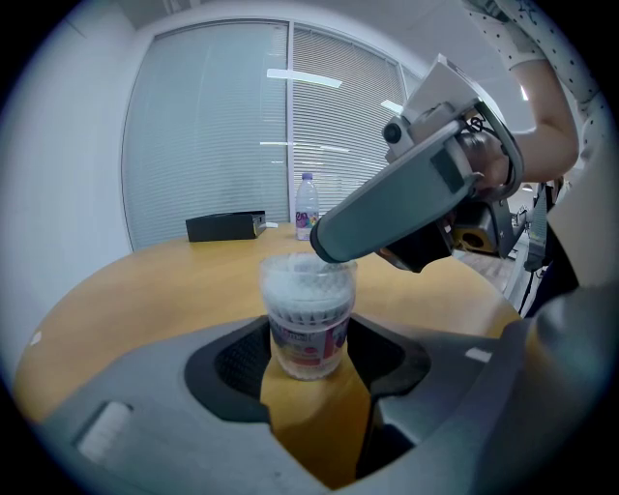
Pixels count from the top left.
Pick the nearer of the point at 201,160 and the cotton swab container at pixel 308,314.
the cotton swab container at pixel 308,314

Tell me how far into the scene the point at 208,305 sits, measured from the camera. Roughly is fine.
about 156 millimetres

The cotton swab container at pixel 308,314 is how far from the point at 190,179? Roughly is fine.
about 966 millimetres

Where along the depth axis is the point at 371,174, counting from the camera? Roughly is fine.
about 1000 millimetres

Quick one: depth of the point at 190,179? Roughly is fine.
about 638 millimetres

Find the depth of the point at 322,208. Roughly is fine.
about 954 millimetres

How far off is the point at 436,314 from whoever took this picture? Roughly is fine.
about 127 millimetres

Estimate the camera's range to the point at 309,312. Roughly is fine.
about 62 millimetres

